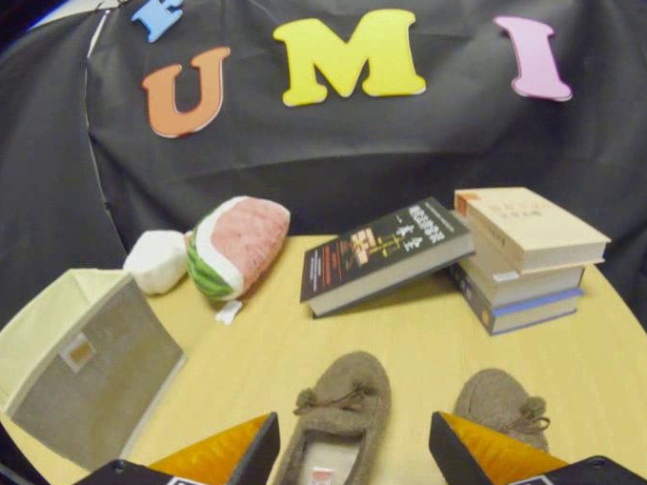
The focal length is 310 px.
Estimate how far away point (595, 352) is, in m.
0.315
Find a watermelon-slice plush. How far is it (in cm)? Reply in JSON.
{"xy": [237, 246], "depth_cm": 48.1}
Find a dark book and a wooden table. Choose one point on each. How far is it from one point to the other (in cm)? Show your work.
Dark book: at (384, 252), depth ≈ 44.2 cm
Wooden table: at (602, 362), depth ≈ 29.6 cm
Gap in the image plane ≈ 33.1 cm
Depth gap = 44.2 − 29.6 = 14.6 cm
Total distance = √(gap in the image plane² + depth gap²) = √(33.1² + 14.6²) = 36.2 cm
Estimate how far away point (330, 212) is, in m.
0.767
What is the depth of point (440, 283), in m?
0.510
